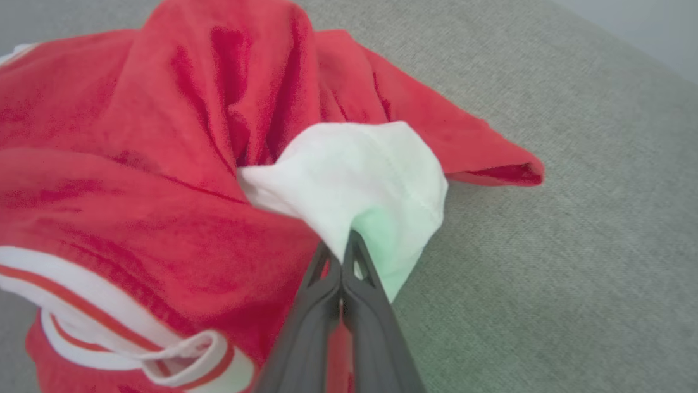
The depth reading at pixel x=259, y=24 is 11 cm.
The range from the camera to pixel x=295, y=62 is 12 cm.
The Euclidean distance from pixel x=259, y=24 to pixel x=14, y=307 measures 21 cm.
